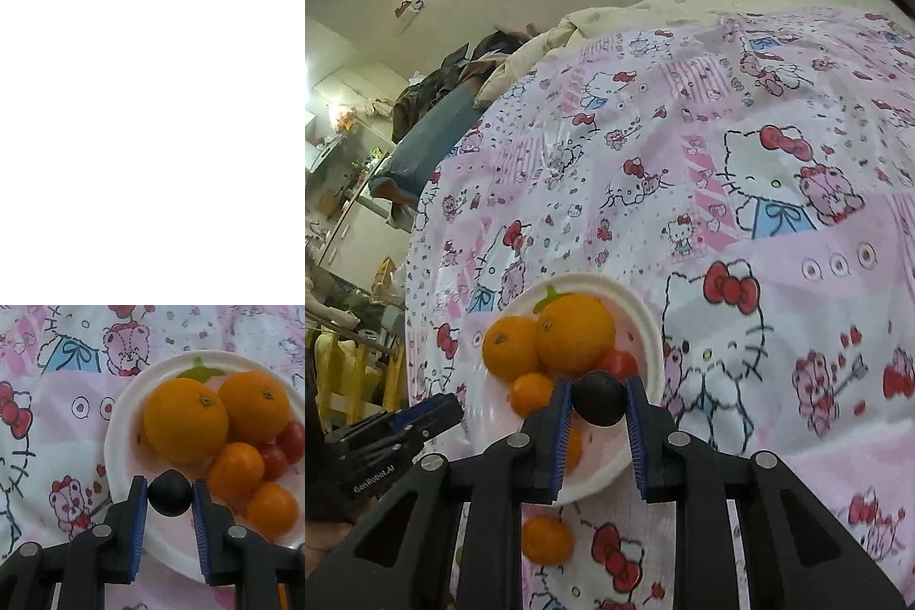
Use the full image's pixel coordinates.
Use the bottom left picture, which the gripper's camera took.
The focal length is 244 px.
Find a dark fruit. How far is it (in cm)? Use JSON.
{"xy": [170, 491], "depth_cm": 11.3}
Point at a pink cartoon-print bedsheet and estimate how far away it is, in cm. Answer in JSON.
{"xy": [9, 336], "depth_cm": 17.7}
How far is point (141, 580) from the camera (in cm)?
14.4
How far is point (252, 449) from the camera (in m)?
0.16
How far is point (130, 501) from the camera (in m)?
0.10
